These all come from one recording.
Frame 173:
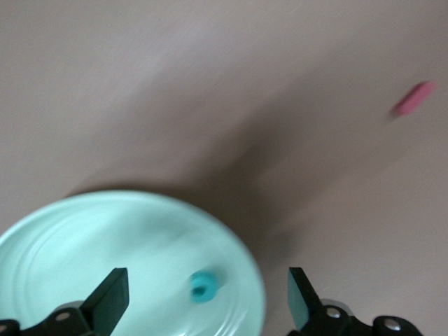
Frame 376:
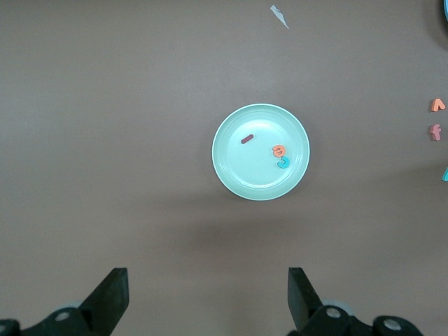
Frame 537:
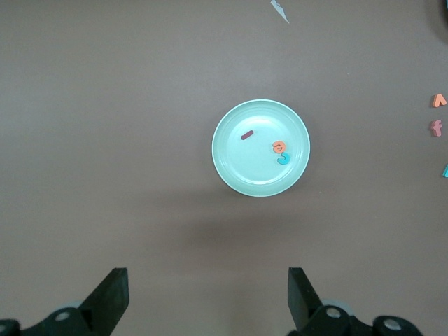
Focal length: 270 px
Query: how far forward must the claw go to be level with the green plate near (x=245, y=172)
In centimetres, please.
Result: 41.3
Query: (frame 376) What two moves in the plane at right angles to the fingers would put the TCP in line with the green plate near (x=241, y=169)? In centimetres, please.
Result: 4.3 right / 3.0 up
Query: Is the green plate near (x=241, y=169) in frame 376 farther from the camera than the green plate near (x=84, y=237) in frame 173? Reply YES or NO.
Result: YES
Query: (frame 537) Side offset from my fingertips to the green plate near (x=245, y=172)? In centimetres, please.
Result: 5.0 right
